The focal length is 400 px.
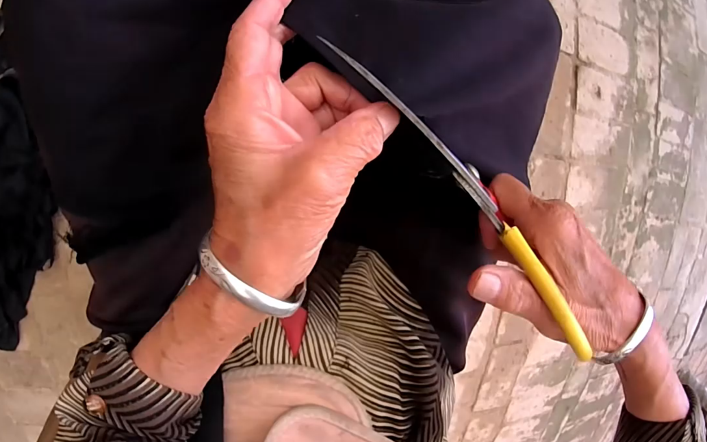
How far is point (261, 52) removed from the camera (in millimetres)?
159

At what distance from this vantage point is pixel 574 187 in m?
0.85

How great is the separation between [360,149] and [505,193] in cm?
10.5

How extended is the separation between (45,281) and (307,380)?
28.48 inches

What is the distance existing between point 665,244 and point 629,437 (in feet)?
3.78

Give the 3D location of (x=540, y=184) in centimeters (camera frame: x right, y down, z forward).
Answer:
(41.8, -9.4, 82.8)

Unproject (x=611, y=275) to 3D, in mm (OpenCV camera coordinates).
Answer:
(151, 25, 196)

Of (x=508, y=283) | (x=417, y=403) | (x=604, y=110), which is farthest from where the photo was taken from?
(x=604, y=110)

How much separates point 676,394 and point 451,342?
0.21m

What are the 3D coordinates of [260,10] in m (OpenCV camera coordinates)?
(-0.038, -0.095, 0.157)

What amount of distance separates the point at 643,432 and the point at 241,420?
30.4 centimetres

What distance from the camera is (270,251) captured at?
0.518ft

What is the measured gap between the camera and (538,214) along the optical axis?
0.21 m

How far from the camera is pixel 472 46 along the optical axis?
0.652 feet

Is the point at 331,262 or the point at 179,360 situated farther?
the point at 331,262

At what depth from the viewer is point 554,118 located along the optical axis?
2.612 feet

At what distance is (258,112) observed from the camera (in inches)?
6.01

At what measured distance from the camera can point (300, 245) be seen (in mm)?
162

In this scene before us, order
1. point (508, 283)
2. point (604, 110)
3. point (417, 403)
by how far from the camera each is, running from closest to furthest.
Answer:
point (508, 283) → point (417, 403) → point (604, 110)

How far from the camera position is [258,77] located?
0.513 ft

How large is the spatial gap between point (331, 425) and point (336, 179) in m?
0.19

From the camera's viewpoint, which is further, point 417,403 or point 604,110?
point 604,110
